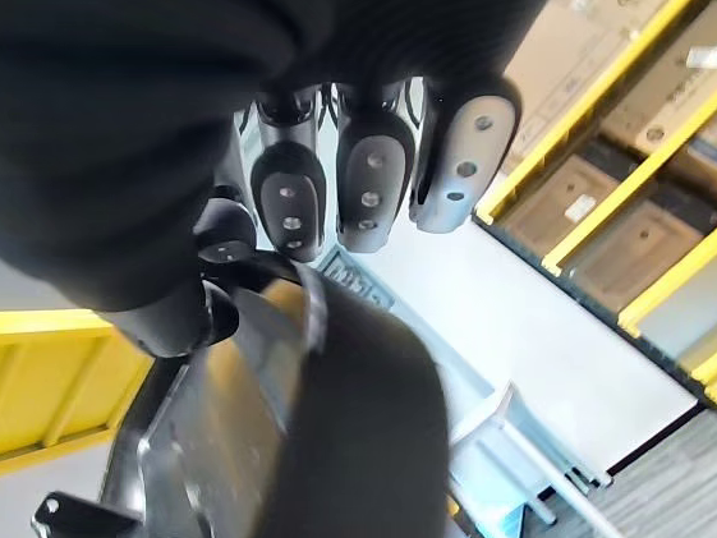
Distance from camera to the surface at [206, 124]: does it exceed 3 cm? yes
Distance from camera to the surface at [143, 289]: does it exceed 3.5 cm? yes
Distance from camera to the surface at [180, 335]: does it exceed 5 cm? yes
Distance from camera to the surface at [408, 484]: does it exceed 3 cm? yes
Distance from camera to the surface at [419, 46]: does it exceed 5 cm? yes
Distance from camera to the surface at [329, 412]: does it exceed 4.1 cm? yes
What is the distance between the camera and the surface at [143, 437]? 22.6 cm
